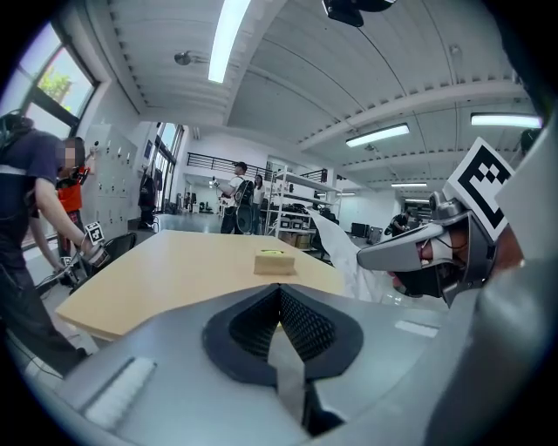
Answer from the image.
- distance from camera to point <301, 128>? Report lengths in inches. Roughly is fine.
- About 94 in from the camera.
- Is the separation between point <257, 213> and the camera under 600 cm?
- yes
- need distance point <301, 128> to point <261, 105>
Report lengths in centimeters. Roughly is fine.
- That's roughly 96 cm.
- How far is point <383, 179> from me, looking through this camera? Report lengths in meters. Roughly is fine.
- It's about 4.30 m away.
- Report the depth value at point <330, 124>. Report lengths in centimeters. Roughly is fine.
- About 209 cm.
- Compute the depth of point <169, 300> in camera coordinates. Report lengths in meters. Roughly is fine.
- Somewhere near 0.26 m.
